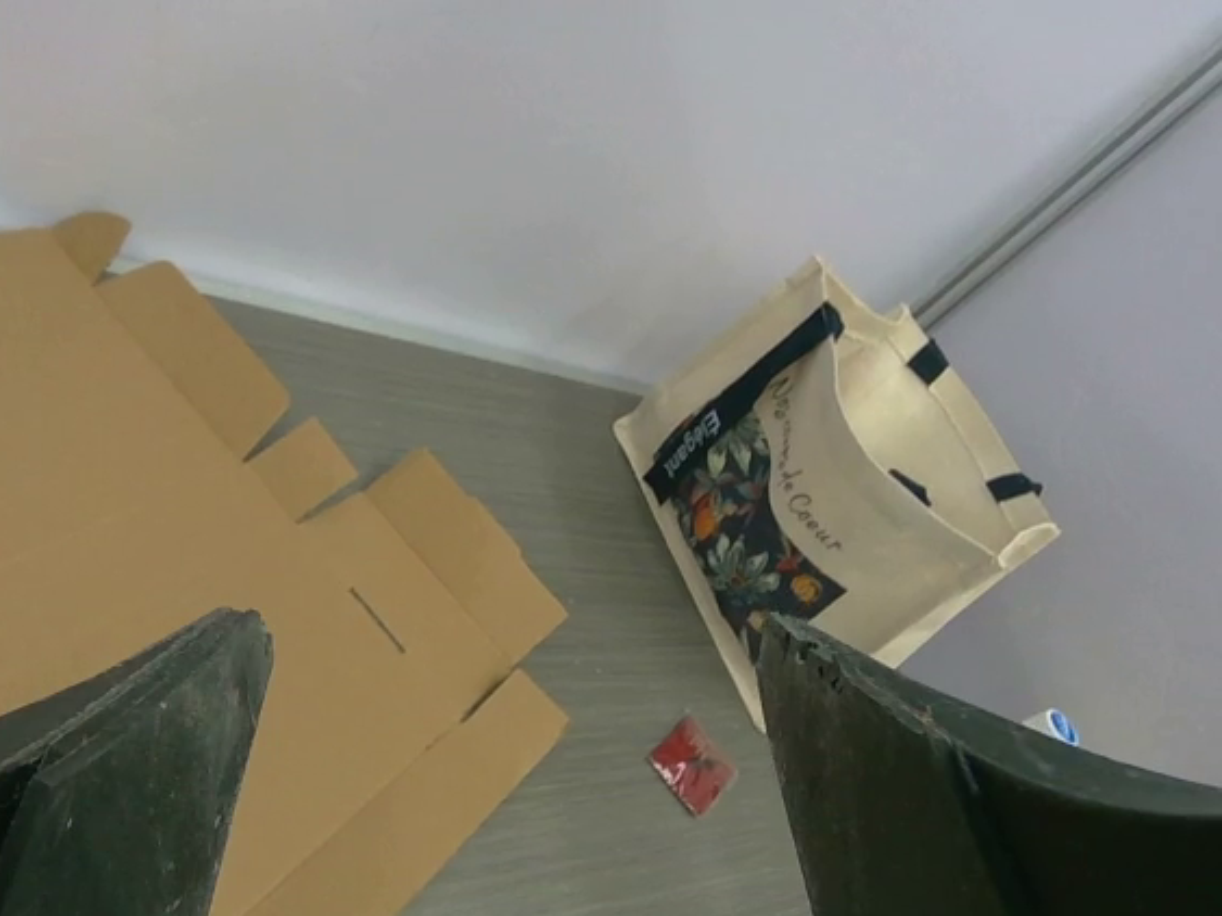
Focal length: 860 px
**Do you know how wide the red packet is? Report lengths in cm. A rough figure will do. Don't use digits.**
Six centimetres

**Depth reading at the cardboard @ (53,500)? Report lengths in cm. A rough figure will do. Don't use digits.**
Fifty-two centimetres

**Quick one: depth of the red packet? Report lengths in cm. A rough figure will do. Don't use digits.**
Sixty-eight centimetres

